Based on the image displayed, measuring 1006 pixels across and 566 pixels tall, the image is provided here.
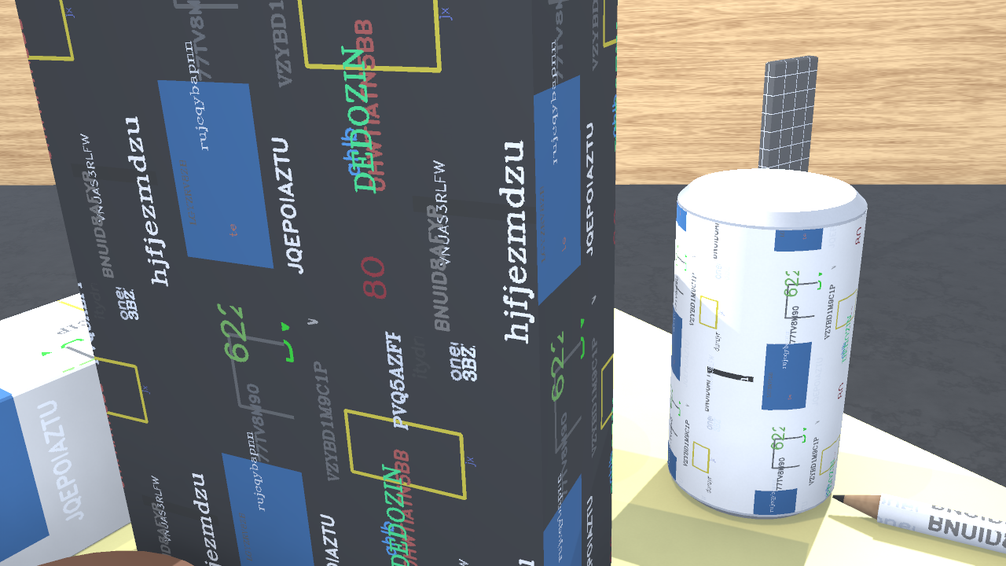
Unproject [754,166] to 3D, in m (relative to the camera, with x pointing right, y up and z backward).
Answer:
(0.985, 0.456, -3.516)

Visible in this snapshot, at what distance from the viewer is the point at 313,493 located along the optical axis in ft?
0.89

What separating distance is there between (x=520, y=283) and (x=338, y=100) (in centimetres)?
6.3

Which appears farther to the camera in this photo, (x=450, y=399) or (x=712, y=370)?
(x=712, y=370)

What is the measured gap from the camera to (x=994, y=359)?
2.08 meters

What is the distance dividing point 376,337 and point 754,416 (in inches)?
6.04

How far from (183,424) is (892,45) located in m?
3.50

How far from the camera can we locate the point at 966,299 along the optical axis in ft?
7.93

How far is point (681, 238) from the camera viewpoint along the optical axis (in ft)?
1.07

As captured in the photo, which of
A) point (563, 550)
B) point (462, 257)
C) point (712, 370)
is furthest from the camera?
point (712, 370)

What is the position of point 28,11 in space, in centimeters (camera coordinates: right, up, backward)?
(-13.2, 7.5, -25.0)

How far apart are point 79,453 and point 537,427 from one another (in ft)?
0.64

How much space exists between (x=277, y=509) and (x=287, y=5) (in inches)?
6.00

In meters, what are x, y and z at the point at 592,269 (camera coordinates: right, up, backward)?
(0.025, 0.004, -0.250)

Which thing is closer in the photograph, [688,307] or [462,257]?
[462,257]

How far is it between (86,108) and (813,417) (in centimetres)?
25.9

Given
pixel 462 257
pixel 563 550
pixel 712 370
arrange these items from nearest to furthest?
pixel 462 257 → pixel 563 550 → pixel 712 370

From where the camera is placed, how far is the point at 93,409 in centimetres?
33.1

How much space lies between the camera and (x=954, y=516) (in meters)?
0.32

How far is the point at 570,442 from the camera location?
25.0cm

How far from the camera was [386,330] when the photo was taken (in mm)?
237

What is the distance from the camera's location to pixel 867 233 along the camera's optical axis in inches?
115.84
